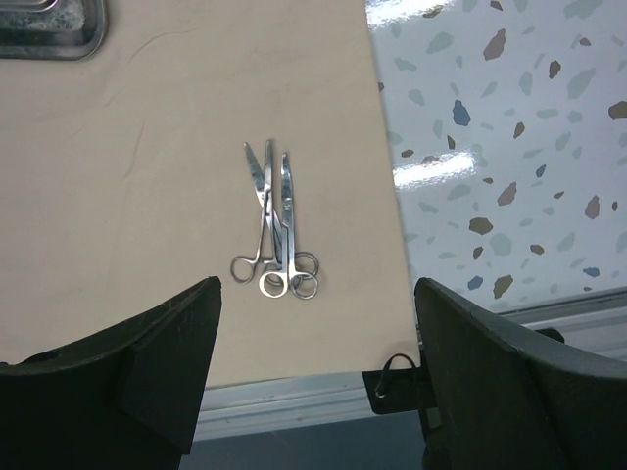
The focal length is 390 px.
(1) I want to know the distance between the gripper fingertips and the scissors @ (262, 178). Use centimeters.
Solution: Distance is 20.8 centimeters.
